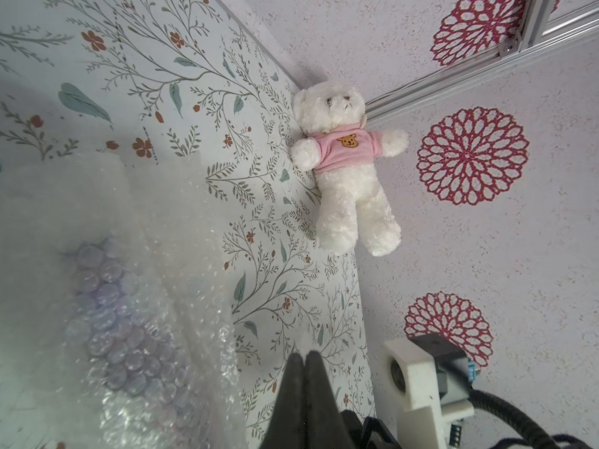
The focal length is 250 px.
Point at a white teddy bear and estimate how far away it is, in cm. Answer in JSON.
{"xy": [338, 150], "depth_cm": 44.1}
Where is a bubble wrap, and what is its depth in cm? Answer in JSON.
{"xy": [94, 289], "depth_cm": 13.9}
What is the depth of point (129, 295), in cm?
14.6
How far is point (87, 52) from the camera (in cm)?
19.0
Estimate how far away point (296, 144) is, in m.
0.411
